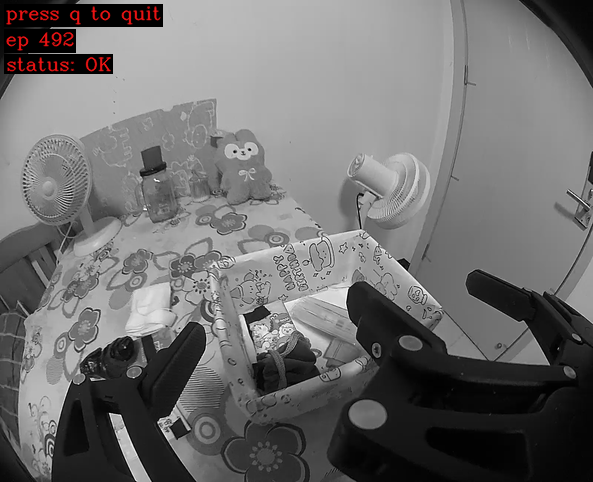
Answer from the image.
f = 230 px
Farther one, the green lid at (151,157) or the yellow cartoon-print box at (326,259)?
the green lid
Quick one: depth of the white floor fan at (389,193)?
0.693 m
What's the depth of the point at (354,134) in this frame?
0.727 m
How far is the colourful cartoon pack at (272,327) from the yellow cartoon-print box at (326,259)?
0.105 m
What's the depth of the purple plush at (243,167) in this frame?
0.532 m
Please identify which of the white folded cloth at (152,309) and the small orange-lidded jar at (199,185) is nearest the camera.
the white folded cloth
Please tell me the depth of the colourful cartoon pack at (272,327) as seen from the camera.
0.245 m
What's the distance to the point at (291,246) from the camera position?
0.254 m
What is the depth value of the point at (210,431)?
0.174 m
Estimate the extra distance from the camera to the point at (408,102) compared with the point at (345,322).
0.468 m
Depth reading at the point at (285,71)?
0.506 m
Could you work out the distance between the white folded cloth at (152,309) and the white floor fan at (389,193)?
0.721 m
